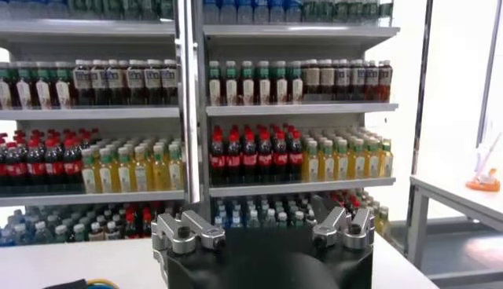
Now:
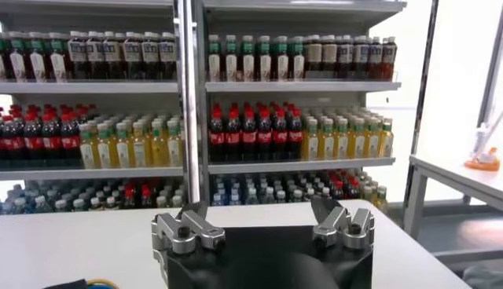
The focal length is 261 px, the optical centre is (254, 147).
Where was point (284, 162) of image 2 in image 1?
[285, 184]
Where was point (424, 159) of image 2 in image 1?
[424, 180]
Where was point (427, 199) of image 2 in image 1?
[430, 217]
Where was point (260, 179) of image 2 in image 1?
[261, 200]
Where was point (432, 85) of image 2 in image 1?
[429, 104]
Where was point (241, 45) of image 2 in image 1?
[241, 71]
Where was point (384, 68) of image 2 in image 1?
[381, 90]
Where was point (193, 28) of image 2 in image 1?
[194, 55]
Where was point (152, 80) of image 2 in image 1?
[154, 105]
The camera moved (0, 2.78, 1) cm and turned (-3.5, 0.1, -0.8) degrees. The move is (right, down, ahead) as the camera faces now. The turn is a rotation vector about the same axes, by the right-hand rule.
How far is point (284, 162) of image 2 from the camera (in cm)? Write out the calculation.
Same point in image 1: (285, 184)
Lens distortion: small
With the camera's turn undone = (285, 184) rotated by (3.5, -0.1, 0.8) degrees = (284, 168)
Parallax in y = 168 - 162 = 6 px, too small to triangulate
Depth: about 117.1 cm
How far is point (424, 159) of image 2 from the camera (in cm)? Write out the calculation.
Same point in image 1: (424, 180)
Lens distortion: small
With the camera's turn undone = (424, 180) rotated by (3.5, -0.1, 0.8) degrees = (422, 166)
Parallax in y = 166 - 159 = 7 px, too small to triangulate
Depth: about 101.8 cm
